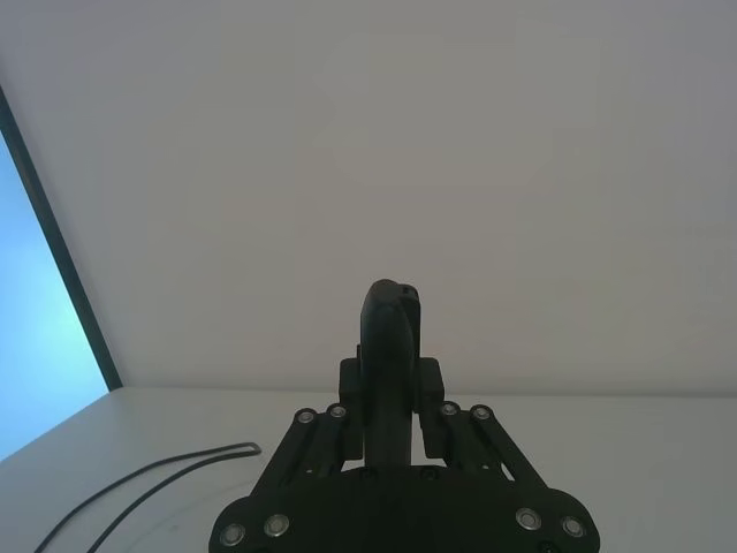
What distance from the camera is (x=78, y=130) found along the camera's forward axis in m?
0.653

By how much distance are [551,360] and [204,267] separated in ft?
1.616

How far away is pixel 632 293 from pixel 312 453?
0.460 meters

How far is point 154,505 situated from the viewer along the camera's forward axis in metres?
0.474

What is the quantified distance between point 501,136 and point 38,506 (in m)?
0.655

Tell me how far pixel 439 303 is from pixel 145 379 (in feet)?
1.862

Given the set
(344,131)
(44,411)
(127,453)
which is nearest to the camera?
(344,131)

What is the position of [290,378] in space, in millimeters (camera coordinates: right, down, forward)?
(-121, 154, 685)

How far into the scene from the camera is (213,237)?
0.643 metres

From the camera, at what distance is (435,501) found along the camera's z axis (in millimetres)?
105

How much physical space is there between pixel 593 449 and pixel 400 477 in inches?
15.38

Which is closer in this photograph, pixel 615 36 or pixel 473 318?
pixel 615 36

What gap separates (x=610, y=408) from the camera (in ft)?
1.582

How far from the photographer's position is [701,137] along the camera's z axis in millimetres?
413

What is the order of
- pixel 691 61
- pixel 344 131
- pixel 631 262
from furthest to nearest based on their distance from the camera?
pixel 344 131
pixel 631 262
pixel 691 61

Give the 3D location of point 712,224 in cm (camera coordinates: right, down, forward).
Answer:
(33.2, -5.1, 43.5)

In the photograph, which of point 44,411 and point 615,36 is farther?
point 44,411

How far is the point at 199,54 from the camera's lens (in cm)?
55.4

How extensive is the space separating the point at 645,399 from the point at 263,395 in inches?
19.66

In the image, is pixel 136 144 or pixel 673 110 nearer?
pixel 673 110

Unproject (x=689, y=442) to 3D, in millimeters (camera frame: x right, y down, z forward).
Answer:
(293, 153, 412)

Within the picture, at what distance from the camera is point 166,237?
0.672m

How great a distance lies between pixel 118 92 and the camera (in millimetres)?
611
